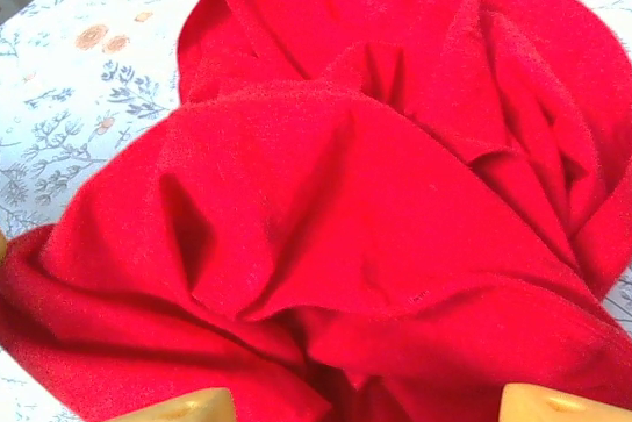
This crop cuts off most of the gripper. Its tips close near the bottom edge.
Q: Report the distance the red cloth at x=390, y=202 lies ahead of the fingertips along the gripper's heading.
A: About 7.0 cm
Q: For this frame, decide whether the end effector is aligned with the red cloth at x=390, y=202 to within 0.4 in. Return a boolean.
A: False
